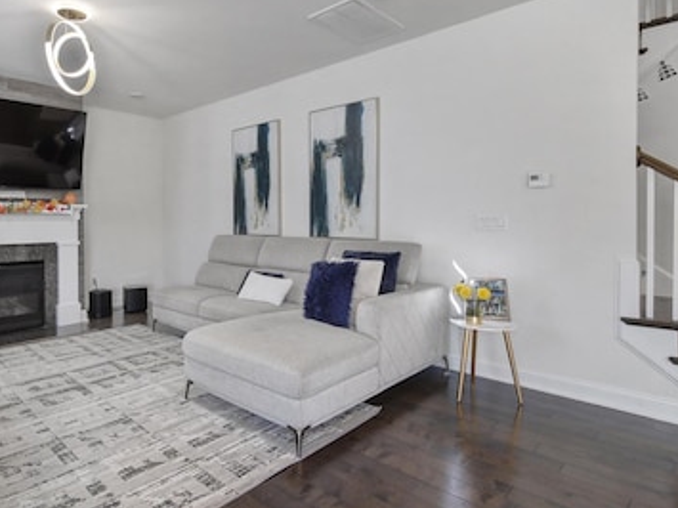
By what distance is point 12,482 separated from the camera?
1.76 meters

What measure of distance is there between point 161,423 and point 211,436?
1.12ft

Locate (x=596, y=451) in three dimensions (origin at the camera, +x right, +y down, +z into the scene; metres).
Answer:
(1.22, 0.96, 2.44)

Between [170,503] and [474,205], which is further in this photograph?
[474,205]

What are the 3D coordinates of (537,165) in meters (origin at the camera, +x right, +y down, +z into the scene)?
(1.28, -0.61, 3.14)

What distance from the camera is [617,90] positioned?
2869 mm

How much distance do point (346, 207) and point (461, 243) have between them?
1.09 m

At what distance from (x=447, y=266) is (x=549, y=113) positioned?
1.26 meters

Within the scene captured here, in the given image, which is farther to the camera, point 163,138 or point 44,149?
point 163,138

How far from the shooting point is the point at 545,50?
305cm

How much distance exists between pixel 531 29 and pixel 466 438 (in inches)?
104

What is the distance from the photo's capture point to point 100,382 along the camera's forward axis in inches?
113

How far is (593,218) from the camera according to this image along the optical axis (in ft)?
9.81

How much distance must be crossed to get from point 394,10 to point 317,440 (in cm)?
282

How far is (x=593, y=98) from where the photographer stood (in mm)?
2936

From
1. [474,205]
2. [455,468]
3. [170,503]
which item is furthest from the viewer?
[474,205]

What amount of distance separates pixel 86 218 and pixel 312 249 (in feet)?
10.1

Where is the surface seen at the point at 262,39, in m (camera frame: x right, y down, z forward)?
(-0.65, -1.76, 3.36)

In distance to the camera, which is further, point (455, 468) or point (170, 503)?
point (455, 468)

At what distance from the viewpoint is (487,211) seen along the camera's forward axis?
336cm

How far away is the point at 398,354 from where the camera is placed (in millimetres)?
2900

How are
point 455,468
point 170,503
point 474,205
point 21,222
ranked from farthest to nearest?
1. point 21,222
2. point 474,205
3. point 455,468
4. point 170,503

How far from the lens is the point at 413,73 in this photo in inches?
141
